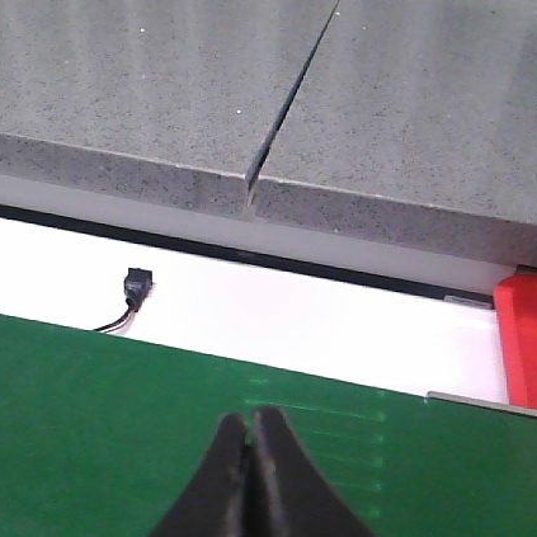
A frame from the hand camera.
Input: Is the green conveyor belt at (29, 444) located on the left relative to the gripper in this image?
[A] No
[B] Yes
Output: B
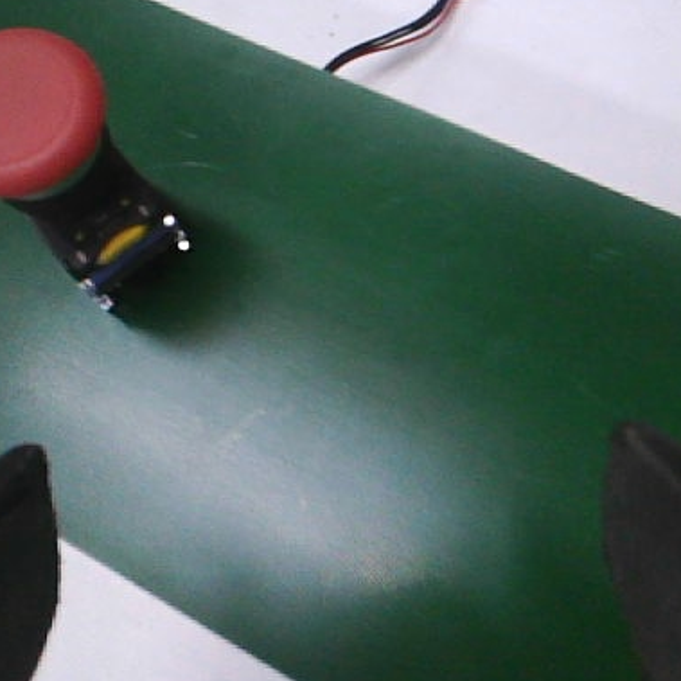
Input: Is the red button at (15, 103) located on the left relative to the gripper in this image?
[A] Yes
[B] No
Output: A
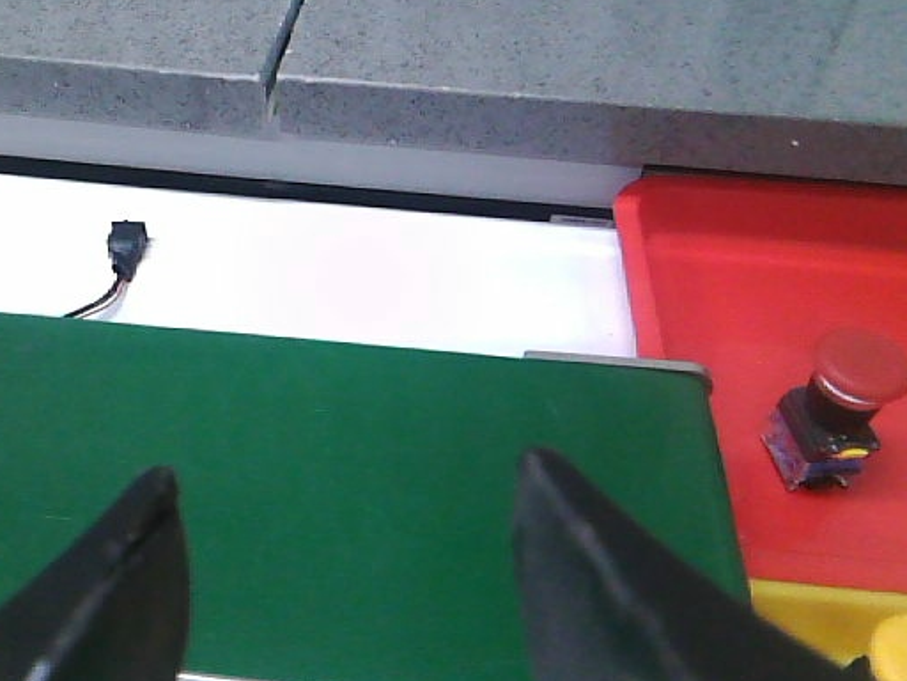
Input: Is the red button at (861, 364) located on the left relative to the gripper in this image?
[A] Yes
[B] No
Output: B
